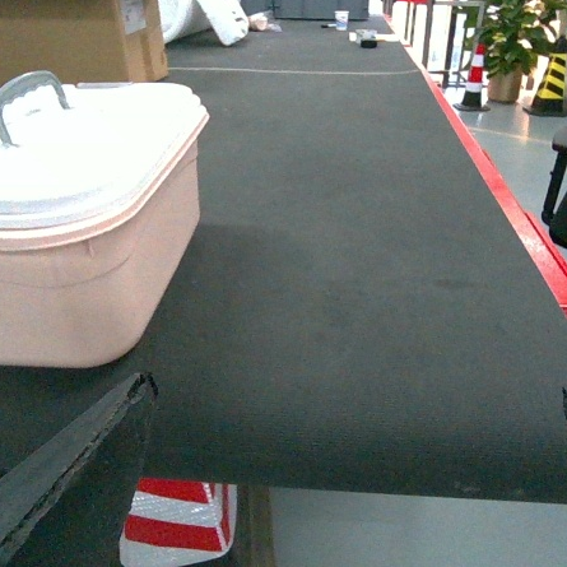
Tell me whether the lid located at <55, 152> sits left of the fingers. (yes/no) Yes
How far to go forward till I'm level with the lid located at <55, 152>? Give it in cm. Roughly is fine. 31 centimeters
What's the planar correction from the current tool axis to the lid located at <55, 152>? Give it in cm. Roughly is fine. 21 centimeters left, 5 centimeters down
